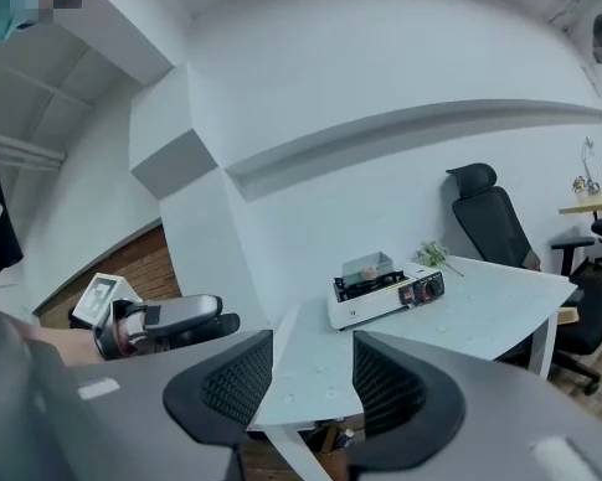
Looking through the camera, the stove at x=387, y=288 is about 47.5 cm away.
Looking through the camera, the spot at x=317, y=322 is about 60.1 cm away.
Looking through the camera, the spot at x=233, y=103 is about 78.1 cm away.
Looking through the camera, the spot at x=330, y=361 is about 37.1 cm away.
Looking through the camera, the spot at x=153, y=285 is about 108.0 cm away.
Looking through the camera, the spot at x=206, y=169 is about 78.8 cm away.
